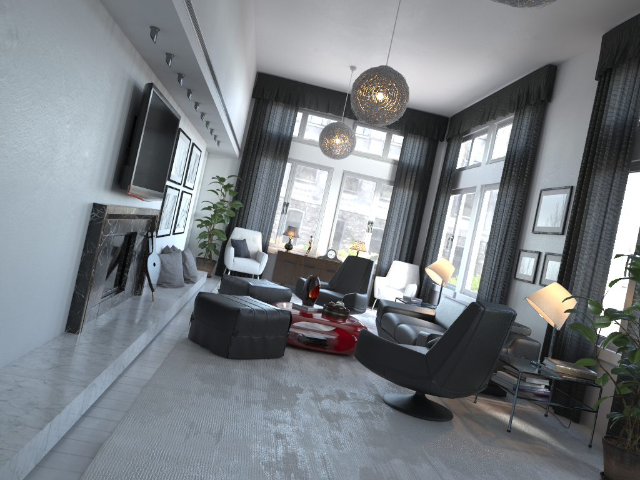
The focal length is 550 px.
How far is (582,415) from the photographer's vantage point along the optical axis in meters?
4.32

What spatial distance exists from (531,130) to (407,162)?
10.2 feet

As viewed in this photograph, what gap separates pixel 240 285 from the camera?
219 inches

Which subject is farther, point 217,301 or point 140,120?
point 217,301

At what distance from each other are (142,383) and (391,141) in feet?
22.3

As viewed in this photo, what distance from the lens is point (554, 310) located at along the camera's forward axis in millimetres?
3915

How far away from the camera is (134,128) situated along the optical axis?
12.3 feet

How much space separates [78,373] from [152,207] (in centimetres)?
254

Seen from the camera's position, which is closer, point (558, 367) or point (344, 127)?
point (558, 367)

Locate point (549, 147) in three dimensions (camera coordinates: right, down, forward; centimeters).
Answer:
(239, -74, 577)

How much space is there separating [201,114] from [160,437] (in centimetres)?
342

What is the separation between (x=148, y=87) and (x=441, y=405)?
2.86 metres

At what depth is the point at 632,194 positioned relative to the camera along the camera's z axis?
173 inches

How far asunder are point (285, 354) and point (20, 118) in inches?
114

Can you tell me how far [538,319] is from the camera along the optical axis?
526cm

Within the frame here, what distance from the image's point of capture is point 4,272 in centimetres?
226

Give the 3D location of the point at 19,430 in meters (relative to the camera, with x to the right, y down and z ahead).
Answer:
(-1.02, 0.72, 1.89)

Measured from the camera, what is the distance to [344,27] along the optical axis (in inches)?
243

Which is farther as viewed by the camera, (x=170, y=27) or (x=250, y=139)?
(x=250, y=139)

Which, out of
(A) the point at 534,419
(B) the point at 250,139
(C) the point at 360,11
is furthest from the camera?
(B) the point at 250,139

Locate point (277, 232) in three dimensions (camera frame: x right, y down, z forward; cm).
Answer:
(-69, 23, 894)

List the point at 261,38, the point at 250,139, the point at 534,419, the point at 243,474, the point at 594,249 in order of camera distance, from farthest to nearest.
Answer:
the point at 250,139
the point at 261,38
the point at 594,249
the point at 534,419
the point at 243,474

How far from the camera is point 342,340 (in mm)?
5391
